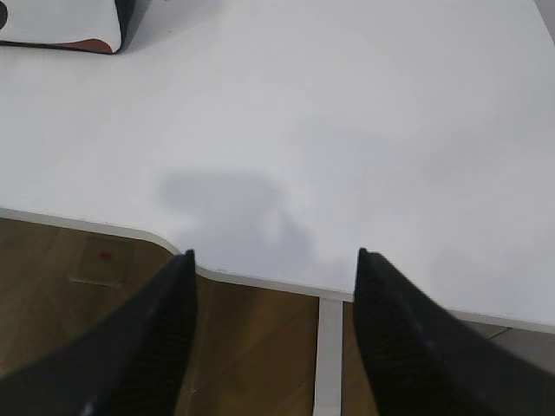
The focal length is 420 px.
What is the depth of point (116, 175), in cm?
37.2
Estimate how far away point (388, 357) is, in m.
0.09
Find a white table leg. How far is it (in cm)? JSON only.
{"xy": [330, 324], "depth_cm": 118.7}
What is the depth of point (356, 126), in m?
0.45
